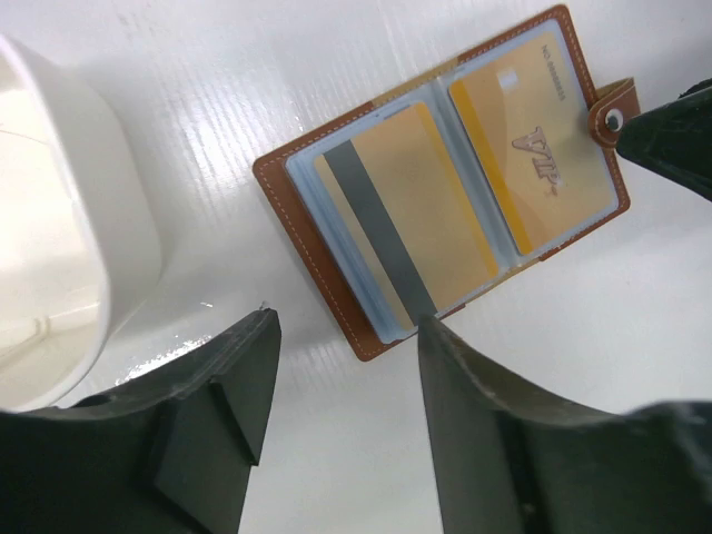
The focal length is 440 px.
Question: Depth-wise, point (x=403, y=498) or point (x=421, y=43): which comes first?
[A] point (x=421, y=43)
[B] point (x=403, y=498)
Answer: A

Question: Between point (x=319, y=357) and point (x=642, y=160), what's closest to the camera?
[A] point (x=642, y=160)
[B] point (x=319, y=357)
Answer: A

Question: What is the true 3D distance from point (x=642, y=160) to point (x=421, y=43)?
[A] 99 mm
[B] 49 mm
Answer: A

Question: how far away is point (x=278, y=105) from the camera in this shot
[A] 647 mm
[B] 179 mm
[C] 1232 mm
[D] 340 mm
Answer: B

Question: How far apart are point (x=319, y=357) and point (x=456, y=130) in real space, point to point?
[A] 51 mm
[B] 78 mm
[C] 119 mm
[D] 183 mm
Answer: C

